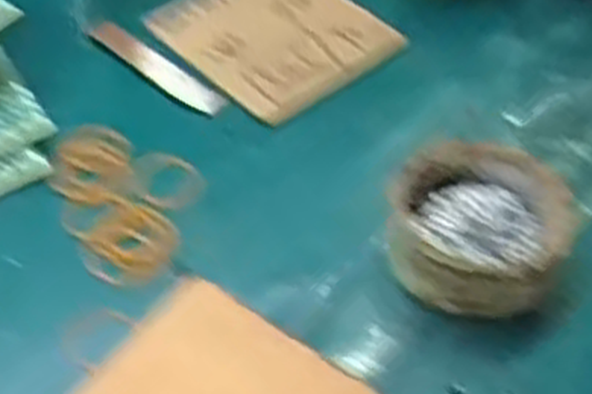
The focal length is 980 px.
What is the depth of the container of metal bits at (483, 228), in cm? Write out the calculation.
Endpoints: (386, 228), (578, 228)
Actual size ~ 9.2 cm
Size in the image = 578 - 386 = 192 px
Distance from the camera = focal length * actual size / size in the image = 980 * 9.2 / 192 = 47.0 cm
